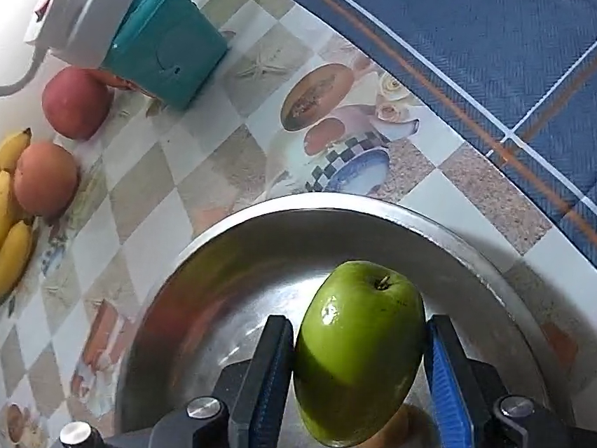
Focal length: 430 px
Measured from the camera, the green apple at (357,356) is 101 millimeters away.
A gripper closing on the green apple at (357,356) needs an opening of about 33 millimeters.
